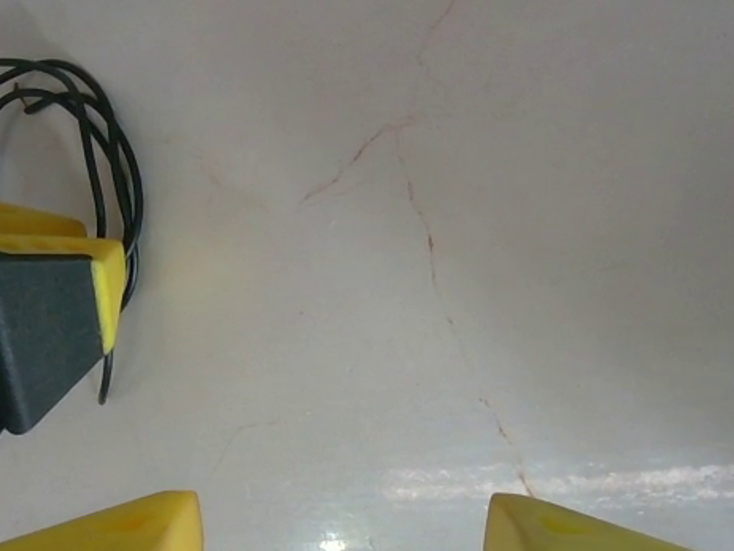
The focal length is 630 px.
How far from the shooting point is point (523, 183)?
16.6cm

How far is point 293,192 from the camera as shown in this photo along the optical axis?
200 mm

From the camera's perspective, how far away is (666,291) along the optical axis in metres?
0.153

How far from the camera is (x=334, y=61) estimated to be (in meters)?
0.186

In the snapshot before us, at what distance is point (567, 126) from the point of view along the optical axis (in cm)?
15.9

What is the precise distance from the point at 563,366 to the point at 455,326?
31 millimetres

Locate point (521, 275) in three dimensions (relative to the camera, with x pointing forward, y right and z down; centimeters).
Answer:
(16.9, 4.1, 0.0)

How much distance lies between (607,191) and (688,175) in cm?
1.8

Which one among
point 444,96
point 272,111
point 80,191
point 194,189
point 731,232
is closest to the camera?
point 731,232

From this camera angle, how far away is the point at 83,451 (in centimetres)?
27.4

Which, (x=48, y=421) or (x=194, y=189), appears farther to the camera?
(x=48, y=421)

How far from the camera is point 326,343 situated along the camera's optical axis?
0.664ft

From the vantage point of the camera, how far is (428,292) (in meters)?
0.183

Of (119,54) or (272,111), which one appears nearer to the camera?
(272,111)

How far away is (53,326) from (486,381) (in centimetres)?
12.7

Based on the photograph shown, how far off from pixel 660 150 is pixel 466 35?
57 millimetres

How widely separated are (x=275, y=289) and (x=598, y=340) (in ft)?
0.335

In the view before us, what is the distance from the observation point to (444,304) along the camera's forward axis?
18.1 cm

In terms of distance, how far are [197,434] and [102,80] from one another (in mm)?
140

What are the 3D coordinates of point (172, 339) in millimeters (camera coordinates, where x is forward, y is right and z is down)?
(236, -75, 24)

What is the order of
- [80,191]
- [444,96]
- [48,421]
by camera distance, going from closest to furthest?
[444,96] < [80,191] < [48,421]

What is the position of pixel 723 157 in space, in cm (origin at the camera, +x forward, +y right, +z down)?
(14.4, 8.0, -2.6)

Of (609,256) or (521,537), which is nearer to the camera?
(521,537)
